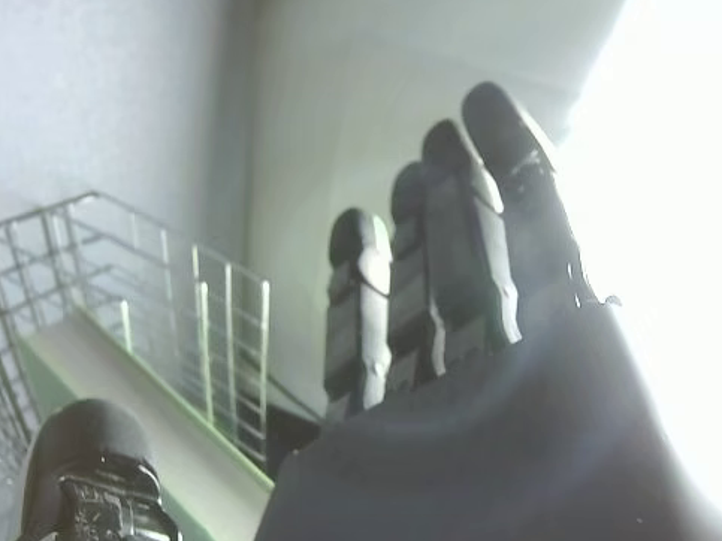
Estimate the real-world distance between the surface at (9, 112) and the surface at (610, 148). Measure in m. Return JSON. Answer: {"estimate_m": 0.402}
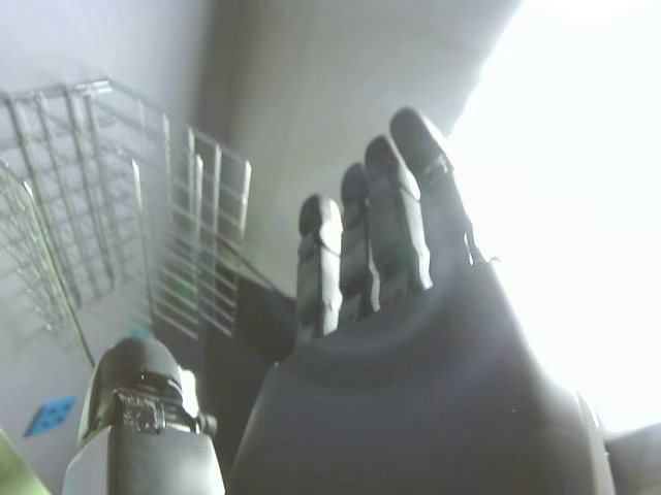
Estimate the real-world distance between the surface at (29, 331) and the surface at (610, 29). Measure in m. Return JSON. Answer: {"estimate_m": 0.655}
